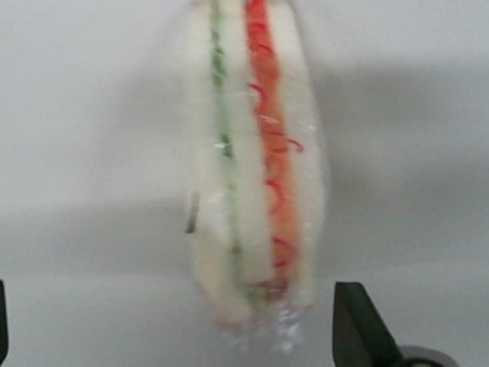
Relative move from jaws to the sandwich near column 255, row 154 in cm? Number only. Positive means right and up and forward.
Answer:
[+2.9, +2.4, +6.9]
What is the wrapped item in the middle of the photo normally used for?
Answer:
It is normally eaten as a snack or a light meal.
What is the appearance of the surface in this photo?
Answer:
The surface is plain and pale grey or white, with soft shadows across it.
For the point near column 40, row 120, what's the left/right correction for the gripper in cm? Number only. Use signs: + is right.
Answer:
-7.7
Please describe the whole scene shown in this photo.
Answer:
A sandwich in clear plastic wrap, with a green layer and a red-orange layer between pieces of white bread, lies on a plain pale surface. Black parts, probably belonging to the gripper, are visible at the lower left and lower right edges. The image is somewhat blurry.
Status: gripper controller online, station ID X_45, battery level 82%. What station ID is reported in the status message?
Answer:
The reported station ID is X_45.
What's the vertical misalignment between the gripper heading and the point near column 40, row 120, seen in the wrist cam in cm? Number only. Count up as positive.
Answer:
+2.7
